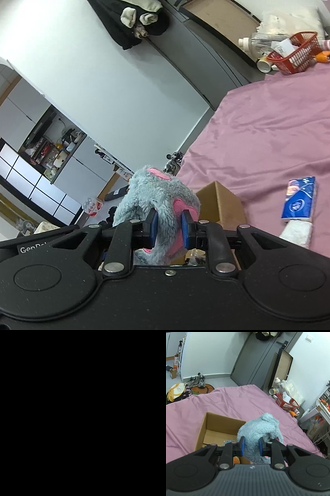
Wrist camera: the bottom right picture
| the red basket near (287, 404) to the open cardboard box near (217, 423) dist | 54.4 cm |
| camera-to-red basket near (287, 404) distance | 67.1 cm |
| depth to the fluffy light-blue plush toy near (259, 428) | 13.9 cm |
| farther from camera (the spot at pixel (290, 425) vs the spot at pixel (296, 417)) | the spot at pixel (296, 417) |
| camera-to-open cardboard box near (217, 423) distance | 33.0 cm |
